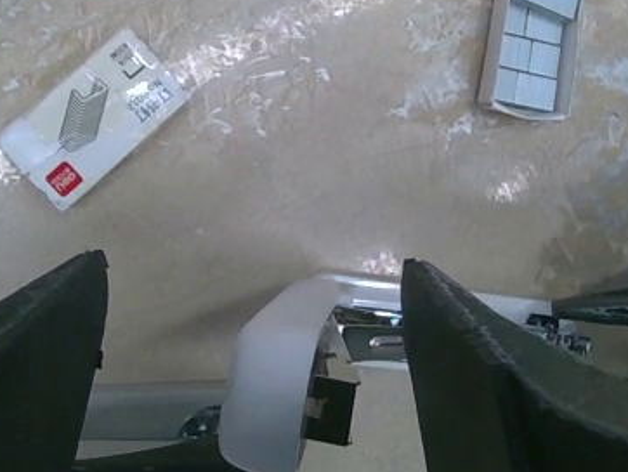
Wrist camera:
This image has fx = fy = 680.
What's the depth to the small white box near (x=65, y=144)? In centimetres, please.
20.5 cm
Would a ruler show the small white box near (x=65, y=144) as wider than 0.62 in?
Yes
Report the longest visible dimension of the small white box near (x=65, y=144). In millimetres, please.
53 mm
